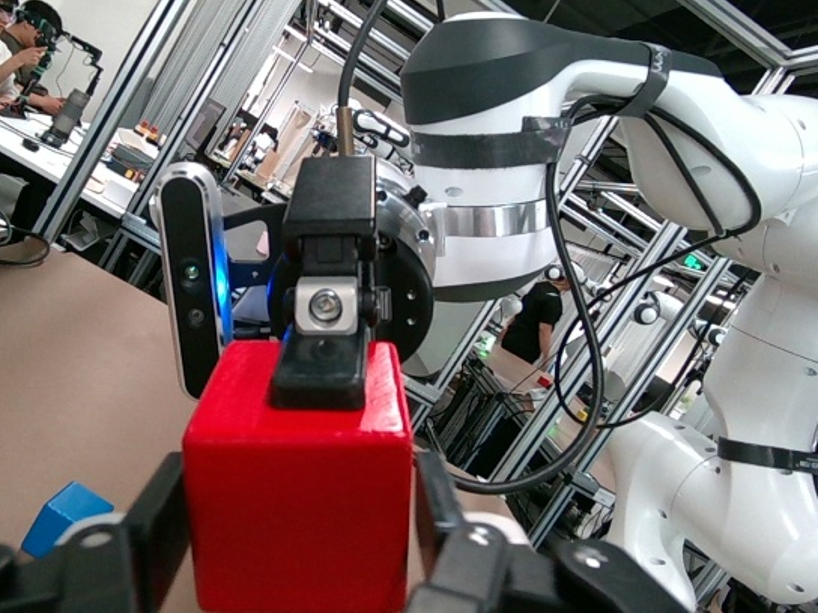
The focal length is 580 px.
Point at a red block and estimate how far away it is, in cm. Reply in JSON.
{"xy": [298, 493], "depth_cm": 13.0}
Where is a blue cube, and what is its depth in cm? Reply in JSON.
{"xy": [74, 504], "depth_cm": 54.6}
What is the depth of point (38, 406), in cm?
73.0
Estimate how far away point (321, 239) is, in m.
0.151
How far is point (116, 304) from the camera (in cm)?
116.7
